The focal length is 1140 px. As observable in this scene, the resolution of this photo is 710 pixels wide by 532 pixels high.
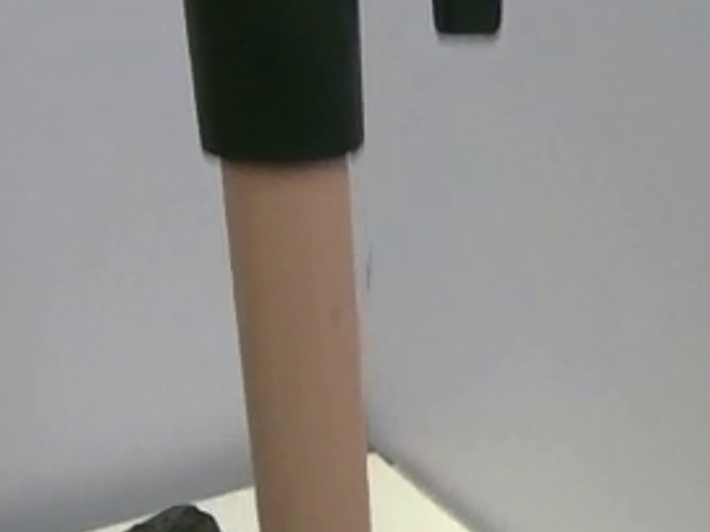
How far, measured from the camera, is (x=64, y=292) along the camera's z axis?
0.90 meters

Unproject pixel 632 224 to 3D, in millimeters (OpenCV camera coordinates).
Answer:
(157, -24, 633)

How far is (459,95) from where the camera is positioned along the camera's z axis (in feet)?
2.58

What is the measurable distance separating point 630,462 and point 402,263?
29.6 centimetres

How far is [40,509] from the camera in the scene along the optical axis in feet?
3.05

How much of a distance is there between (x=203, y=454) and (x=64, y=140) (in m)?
0.28

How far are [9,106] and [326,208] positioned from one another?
72.5cm

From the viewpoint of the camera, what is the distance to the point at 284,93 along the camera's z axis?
6.52 inches

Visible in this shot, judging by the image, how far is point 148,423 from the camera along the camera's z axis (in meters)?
0.95

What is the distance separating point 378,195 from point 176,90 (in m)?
0.17

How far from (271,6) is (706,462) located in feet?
1.66

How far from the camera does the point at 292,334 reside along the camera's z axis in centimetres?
17.7

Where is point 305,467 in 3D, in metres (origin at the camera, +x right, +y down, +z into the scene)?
(-0.007, 0.032, 0.183)

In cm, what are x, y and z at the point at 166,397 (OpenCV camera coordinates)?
(-14.8, 10.8, 94.9)

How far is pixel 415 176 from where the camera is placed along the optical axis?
86.5 centimetres

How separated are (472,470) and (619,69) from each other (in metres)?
0.35

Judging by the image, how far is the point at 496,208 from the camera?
76.6 cm

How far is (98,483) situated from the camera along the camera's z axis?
94.3 cm
